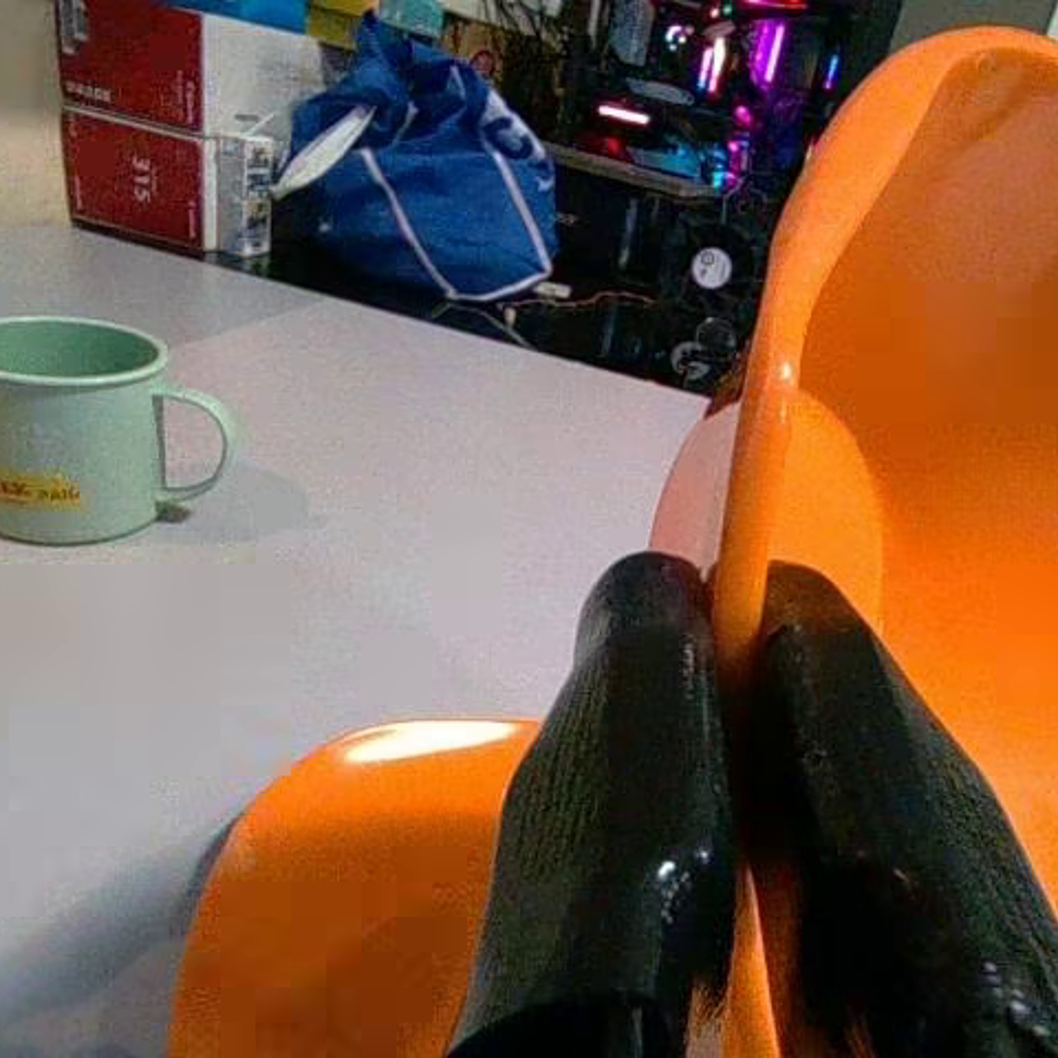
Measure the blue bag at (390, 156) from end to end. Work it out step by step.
Physical span ≈ 26.6 cm
Endpoints: (299, 110), (556, 241)
Apparent span = √((556 - 299)² + (241 - 110)²) = 288 px
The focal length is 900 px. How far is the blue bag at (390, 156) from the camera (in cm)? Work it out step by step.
Depth = focal length × physical span / apparent span = 900 × 26.6 / 288 = 83.1 cm
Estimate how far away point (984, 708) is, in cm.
19.6
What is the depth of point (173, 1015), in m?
0.205
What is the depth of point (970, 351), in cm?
17.8
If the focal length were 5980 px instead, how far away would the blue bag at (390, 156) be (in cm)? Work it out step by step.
Depth = focal length × physical span / apparent span = 5980 × 26.6 / 288 = 552.3 cm
